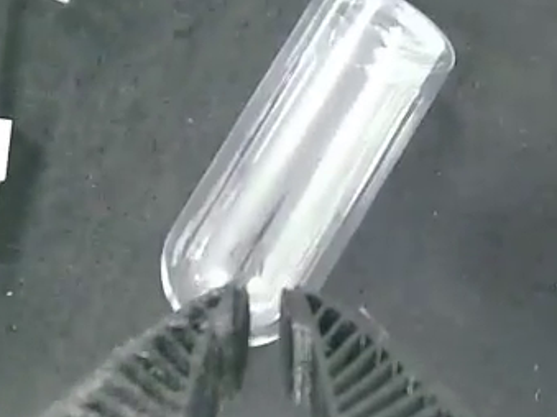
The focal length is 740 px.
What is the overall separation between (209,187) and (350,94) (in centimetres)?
5.1

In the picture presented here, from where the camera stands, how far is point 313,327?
119mm

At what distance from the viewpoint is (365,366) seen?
109 mm

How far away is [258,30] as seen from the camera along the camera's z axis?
212 mm

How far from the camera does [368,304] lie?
214mm

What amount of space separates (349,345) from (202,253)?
0.268 ft

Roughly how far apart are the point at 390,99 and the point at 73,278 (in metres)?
0.100

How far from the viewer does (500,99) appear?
0.216 m

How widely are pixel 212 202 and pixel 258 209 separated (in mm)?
13

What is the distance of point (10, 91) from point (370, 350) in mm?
142

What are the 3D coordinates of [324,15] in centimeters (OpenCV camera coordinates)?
(1.2, -4.9, 18.6)

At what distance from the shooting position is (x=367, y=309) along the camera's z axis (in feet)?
0.702

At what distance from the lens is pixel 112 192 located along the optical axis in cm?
21.0

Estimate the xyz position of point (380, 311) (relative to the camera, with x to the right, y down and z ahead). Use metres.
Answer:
(0.029, 0.030, 0.214)

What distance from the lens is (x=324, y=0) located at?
0.616 feet

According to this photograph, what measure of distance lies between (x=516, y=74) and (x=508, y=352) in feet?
0.268

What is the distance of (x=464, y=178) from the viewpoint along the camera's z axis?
0.216m

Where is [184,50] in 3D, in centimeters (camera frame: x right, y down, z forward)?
(-2.6, -4.5, 21.1)
